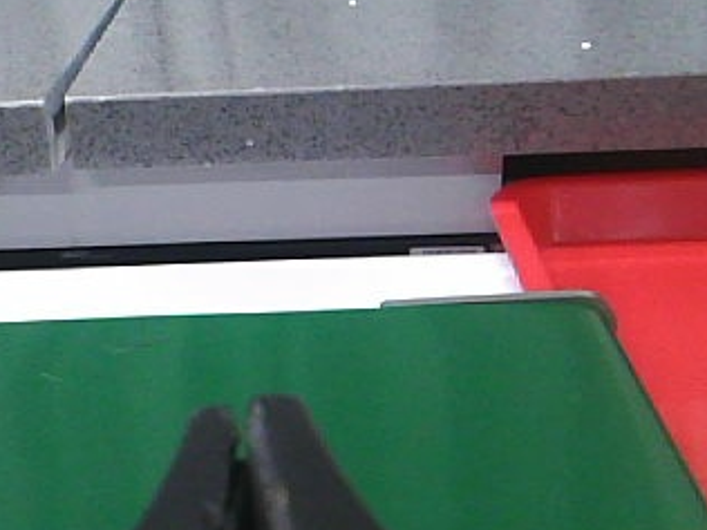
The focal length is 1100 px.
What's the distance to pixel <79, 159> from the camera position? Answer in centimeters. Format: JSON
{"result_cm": 53.4}
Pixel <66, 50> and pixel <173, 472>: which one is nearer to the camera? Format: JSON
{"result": "pixel <173, 472>"}
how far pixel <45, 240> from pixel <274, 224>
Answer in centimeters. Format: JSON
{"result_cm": 12.2}
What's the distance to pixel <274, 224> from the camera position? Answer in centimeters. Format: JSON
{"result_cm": 57.5}
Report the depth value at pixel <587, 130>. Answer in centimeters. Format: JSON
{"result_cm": 54.0}
